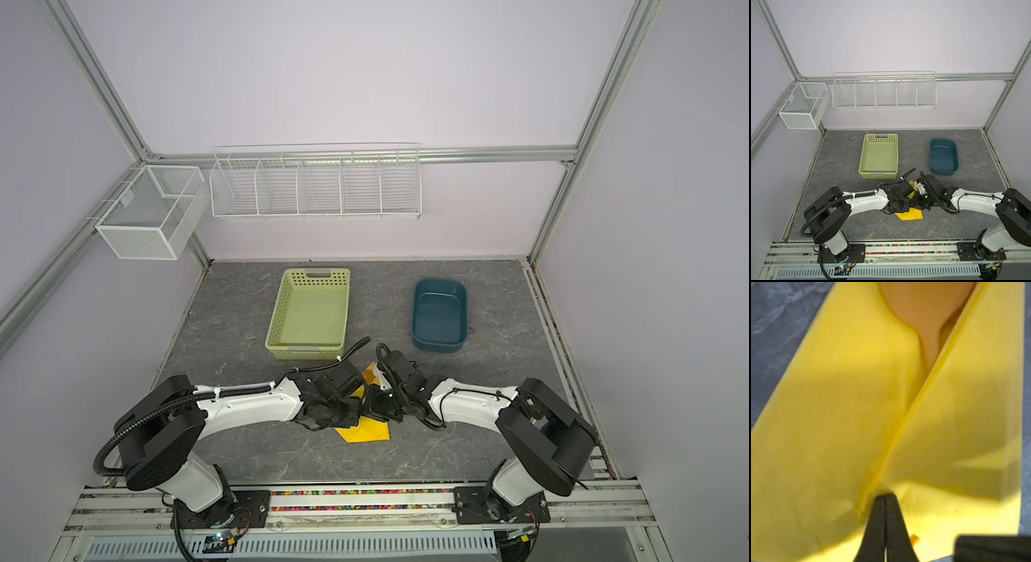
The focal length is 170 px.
| measured fingertip distance to the thin floppy napkin at pixel x=821, y=431 | 5cm |
| gripper advance to level with the spoon at pixel x=922, y=297 | 2cm |
| offset from gripper axis to the spoon at pixel x=922, y=297 | right by 2cm, up by 10cm |
